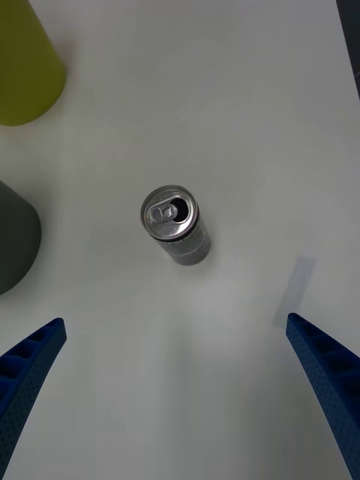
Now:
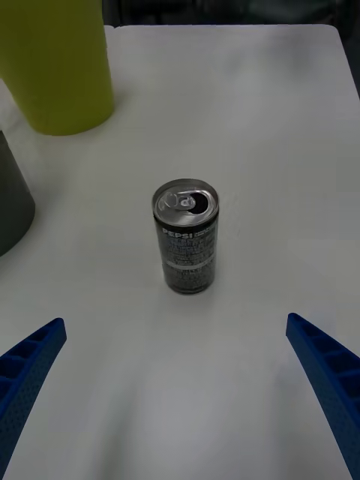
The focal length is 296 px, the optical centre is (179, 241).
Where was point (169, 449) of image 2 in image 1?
[207, 383]
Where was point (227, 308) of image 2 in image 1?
[227, 269]
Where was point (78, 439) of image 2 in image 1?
[144, 390]
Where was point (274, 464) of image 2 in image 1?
[280, 376]
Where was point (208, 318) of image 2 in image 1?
[213, 281]
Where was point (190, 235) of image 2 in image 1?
[180, 240]
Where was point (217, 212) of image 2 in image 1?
[197, 215]
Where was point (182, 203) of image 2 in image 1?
[166, 213]
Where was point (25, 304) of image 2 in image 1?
[67, 305]
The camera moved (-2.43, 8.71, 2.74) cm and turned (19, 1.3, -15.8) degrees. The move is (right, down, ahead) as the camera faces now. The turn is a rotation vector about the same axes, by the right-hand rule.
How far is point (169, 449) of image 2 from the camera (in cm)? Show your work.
Same point in image 1: (207, 383)
Lens distortion: small
Without the rotation = (207, 383) rotated by (-19, -1.3, 15.8) degrees = (141, 534)
Parallax in y = 534 - 449 = 85 px
Pixels from centre = 534 - 241 = 293 px
Depth = (focal length * move down - pixels from centre * move ahead) / parallax = (296 * 8.71 - 293 * 2.74) / 85 = (2578.16 - 802.82) / 85 = 1775.34 / 85 = 20.9 cm
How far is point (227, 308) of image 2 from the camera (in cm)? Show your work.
Same point in image 1: (227, 269)
Lens distortion: small
Without the rotation = (227, 269) rotated by (-19, -1.3, 15.8) degrees = (200, 387)
Parallax in y = 387 - 308 = 79 px
Pixels from centre = 387 - 241 = 146 px
Depth = (focal length * move down - pixels from centre * move ahead) / parallax = (296 * 8.71 - 146 * 2.74) / 79 = (2578.16 - 400.04) / 79 = 2178.12 / 79 = 27.6 cm
